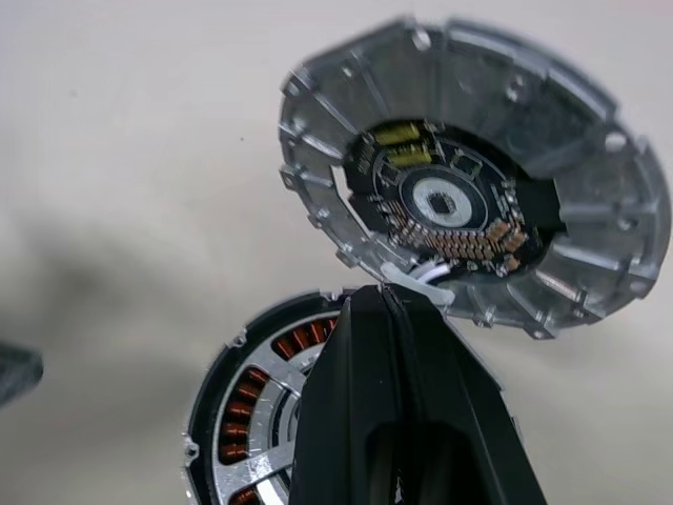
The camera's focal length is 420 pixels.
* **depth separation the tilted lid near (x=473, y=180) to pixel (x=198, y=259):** 9.0 centimetres
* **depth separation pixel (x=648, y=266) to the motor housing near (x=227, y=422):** 3.4 centimetres
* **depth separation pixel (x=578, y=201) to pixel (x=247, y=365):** 4.1 centimetres
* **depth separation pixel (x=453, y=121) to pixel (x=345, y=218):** 4.9 centimetres
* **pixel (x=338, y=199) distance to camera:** 12.5 centimetres
